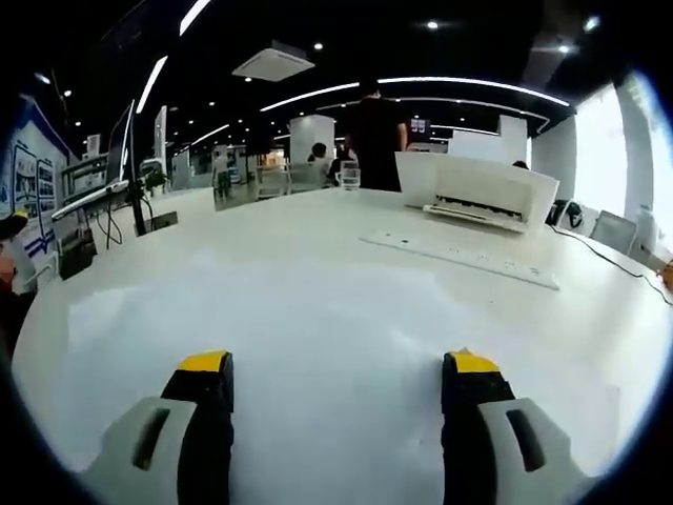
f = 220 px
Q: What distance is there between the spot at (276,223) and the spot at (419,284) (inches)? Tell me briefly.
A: Just about 11.5 inches.
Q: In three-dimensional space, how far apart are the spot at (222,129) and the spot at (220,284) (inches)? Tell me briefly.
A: Roughly 226.5 inches in a straight line.
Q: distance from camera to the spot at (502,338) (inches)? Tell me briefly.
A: Approximately 4.7 inches.
